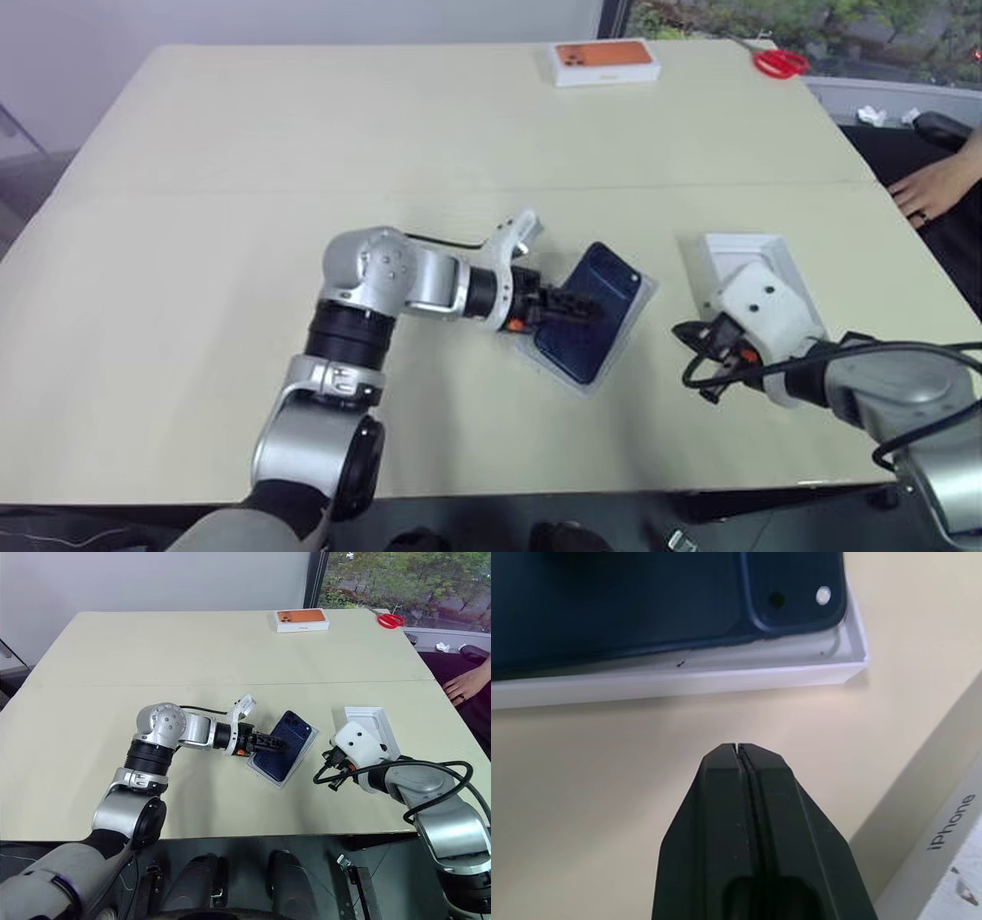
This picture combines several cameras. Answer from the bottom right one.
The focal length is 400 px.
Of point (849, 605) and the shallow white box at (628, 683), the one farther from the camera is point (849, 605).
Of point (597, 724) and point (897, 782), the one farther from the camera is point (897, 782).
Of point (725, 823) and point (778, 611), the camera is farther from point (778, 611).
